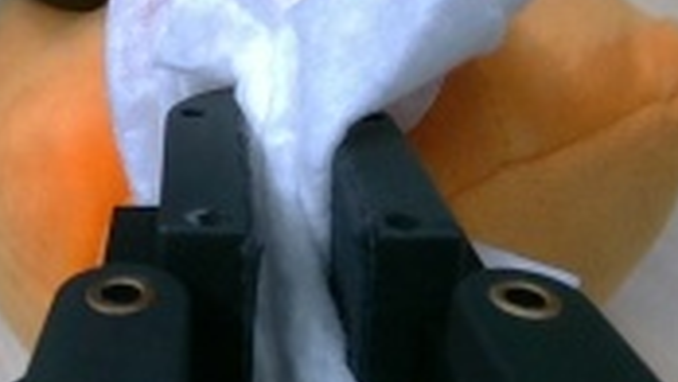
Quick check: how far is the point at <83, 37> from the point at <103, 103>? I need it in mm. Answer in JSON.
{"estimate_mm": 13}
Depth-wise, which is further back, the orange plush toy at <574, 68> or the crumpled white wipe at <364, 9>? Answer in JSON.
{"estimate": "orange plush toy"}
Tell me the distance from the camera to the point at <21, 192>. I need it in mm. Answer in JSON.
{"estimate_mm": 103}
